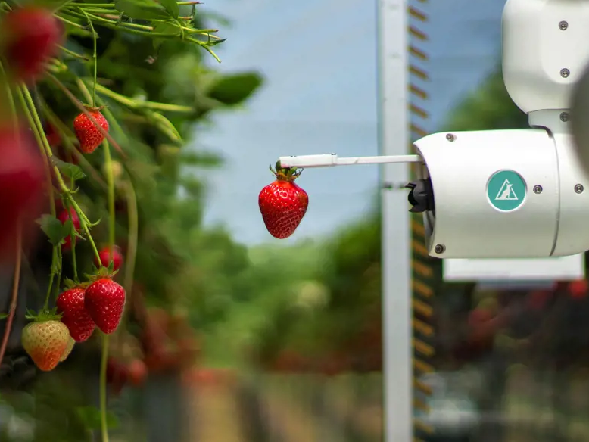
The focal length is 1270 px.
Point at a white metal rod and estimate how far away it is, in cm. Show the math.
Location: (342, 160)
Opposite edges: (278, 160), (421, 159)
Size in the image = √((421 - 278)² + (160 - 159)²) = 143 px
Actual size ≈ 8.9 cm
Distance = focal length × actual size / size in the image = 1270 × 8.9 / 143 = 79.0 cm
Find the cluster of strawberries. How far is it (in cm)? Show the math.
Location: (74, 321)
Opposite edges: (29, 355), (122, 287)
Size in the image = √((122 - 29)² + (355 - 287)²) = 115 px
Actual size ≈ 6.9 cm
Distance = focal length × actual size / size in the image = 1270 × 6.9 / 115 = 76.2 cm
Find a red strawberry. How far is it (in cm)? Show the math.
Location: (283, 203)
Opposite edges: (279, 238), (286, 169)
Size in the image = √((286 - 279)² + (238 - 169)²) = 69 px
Actual size ≈ 4.5 cm
Distance = focal length × actual size / size in the image = 1270 × 4.5 / 69 = 82.8 cm
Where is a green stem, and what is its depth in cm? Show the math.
Location: (57, 173)
Opposite edges: (21, 84), (101, 264)
Size in the image = √((101 - 21)² + (264 - 84)²) = 197 px
Actual size ≈ 11.1 cm
Distance = focal length × actual size / size in the image = 1270 × 11.1 / 197 = 71.6 cm
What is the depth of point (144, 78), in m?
0.975
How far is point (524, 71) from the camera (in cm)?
84.8
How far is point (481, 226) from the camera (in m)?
0.809
